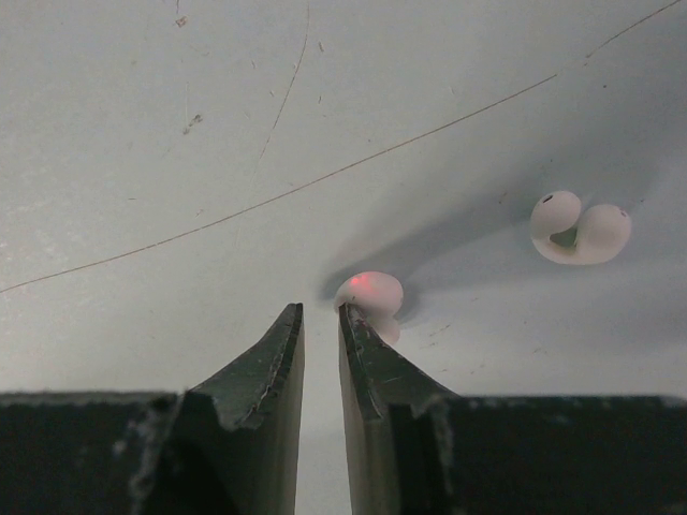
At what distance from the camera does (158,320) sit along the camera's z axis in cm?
16.0

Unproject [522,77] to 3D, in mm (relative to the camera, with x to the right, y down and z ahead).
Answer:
(49, -49, 128)

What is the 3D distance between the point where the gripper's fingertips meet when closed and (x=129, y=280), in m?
0.066

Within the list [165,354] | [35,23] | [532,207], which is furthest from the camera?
[165,354]

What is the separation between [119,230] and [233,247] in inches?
1.45

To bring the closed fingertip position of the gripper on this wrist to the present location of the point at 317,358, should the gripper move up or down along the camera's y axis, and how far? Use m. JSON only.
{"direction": "down", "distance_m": 0.019}

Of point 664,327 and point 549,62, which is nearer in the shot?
point 549,62

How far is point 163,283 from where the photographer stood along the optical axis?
6.05 inches

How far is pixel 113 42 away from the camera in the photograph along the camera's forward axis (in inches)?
4.74

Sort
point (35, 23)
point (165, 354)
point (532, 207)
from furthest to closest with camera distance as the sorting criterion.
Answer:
1. point (165, 354)
2. point (532, 207)
3. point (35, 23)

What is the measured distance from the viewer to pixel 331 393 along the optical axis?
177 millimetres

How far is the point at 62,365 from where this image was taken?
16.8 centimetres

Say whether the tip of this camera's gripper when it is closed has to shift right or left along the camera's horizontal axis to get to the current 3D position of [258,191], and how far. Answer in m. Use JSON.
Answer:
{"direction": "left", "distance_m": 0.019}

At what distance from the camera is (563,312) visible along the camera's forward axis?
0.535ft

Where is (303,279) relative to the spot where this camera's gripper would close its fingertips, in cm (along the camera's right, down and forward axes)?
(-0.6, -1.0, 0.5)

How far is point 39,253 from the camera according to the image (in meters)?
0.147

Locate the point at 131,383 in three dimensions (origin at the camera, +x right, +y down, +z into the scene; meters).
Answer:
(-0.082, 0.049, 0.173)

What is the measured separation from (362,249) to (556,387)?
0.096 meters

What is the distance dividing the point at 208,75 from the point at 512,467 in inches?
4.86

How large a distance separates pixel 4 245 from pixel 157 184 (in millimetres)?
58

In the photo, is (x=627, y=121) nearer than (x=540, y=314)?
Yes

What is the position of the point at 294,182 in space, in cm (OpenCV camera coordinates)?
(-1.5, -2.3, 13.9)

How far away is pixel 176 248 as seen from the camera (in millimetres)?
148

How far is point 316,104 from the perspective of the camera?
0.130m

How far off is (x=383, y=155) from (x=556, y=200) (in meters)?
0.054

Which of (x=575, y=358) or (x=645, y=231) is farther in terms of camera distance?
(x=575, y=358)

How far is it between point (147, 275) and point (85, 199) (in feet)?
0.101
